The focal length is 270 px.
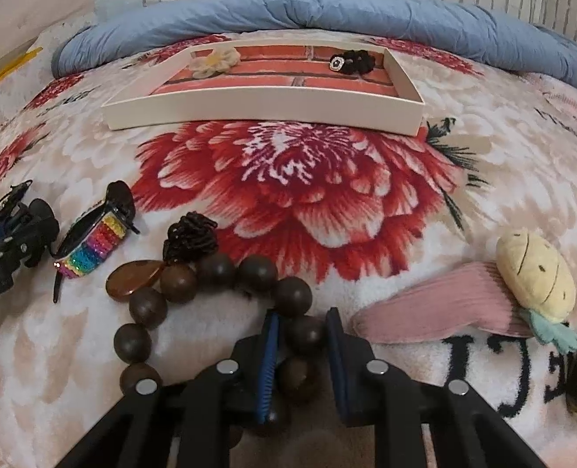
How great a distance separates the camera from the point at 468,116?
250mm

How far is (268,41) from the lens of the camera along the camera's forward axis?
35.1cm

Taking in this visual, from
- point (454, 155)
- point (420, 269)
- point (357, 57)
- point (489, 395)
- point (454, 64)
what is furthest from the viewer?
point (454, 64)

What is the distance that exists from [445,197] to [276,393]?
0.541 ft

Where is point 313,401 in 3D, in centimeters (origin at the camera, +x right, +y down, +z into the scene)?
(0.9, 6.6, 9.2)

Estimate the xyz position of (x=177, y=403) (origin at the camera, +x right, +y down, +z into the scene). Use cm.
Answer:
(-3.2, 4.8, 6.1)

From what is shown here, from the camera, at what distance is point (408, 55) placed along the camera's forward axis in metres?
0.38

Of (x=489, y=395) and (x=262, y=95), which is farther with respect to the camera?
(x=262, y=95)

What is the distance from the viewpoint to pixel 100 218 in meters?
0.13

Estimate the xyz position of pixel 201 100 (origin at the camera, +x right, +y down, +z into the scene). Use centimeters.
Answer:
(-7.9, -12.0, 21.3)

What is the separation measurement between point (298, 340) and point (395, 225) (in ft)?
0.30

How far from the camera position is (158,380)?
0.304 feet

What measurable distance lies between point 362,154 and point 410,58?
349 mm

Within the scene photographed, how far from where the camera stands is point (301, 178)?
0.580 feet

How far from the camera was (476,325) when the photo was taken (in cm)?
9.4

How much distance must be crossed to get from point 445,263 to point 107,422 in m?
0.16

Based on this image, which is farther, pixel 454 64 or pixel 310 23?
pixel 310 23

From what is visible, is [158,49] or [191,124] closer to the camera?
[191,124]

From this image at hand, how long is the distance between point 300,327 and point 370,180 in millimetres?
118

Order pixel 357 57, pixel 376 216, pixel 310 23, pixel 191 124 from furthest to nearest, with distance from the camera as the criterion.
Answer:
pixel 310 23 → pixel 357 57 → pixel 191 124 → pixel 376 216

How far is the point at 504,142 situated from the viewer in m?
0.21

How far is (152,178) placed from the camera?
183 millimetres

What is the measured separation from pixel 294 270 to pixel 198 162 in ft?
0.38
